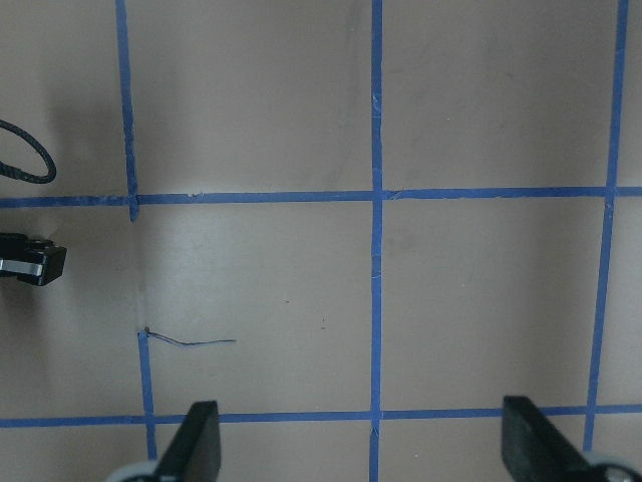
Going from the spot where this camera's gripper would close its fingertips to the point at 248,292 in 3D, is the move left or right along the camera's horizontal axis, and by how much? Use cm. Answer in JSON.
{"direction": "left", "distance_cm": 9.3}

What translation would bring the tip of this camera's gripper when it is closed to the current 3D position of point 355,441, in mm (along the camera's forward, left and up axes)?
(355, -21, -166)

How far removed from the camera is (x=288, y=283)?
0.48 metres

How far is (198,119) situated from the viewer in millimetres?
455

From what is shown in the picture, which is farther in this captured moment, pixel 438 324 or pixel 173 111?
pixel 438 324

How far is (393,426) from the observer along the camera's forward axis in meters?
0.51

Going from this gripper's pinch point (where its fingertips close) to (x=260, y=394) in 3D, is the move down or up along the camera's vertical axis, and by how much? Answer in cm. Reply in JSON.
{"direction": "down", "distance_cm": 10.9}

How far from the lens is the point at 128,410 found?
1.651 feet

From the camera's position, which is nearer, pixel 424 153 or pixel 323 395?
pixel 424 153

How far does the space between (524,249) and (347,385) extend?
23.6 cm

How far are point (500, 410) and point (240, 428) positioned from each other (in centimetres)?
28.7

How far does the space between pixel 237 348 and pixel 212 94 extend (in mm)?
262

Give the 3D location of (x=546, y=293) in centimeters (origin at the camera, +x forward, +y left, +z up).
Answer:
(49.0, -23.2, -5.9)

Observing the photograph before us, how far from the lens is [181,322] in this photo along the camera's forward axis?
489mm

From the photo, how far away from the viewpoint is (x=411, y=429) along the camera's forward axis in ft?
1.68

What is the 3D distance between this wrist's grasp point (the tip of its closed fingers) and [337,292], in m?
0.33

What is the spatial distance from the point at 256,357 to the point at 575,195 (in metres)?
0.37

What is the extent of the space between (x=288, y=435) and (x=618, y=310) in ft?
1.25

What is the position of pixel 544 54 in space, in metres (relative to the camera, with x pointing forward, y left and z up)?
(0.451, -0.212, 0.178)

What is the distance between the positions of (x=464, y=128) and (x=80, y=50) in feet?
1.25

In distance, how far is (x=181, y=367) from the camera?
1.629 ft

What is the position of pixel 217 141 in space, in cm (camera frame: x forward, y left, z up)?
(45.9, 10.9, 9.6)

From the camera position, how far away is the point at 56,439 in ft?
1.67

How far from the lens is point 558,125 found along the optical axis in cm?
46.2

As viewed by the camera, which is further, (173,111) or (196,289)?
(196,289)
